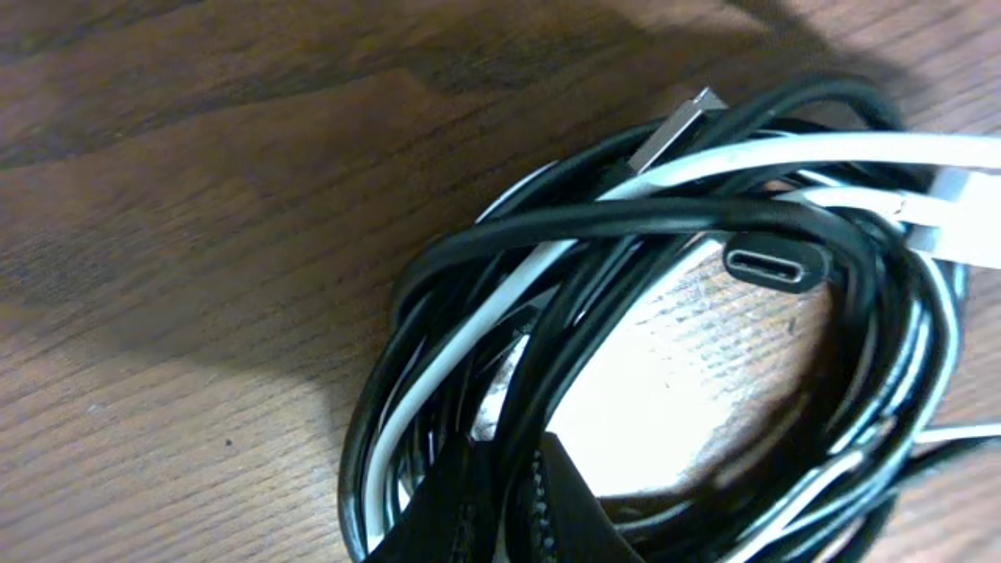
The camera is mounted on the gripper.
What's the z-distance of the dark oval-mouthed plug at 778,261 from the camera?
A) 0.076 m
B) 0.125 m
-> A) 0.076 m
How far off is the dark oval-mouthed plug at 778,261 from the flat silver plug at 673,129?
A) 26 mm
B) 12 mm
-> A) 26 mm
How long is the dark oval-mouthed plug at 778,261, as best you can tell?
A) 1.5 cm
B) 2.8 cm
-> A) 1.5 cm
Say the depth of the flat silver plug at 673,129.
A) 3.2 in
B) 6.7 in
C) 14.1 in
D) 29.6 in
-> A) 3.2 in
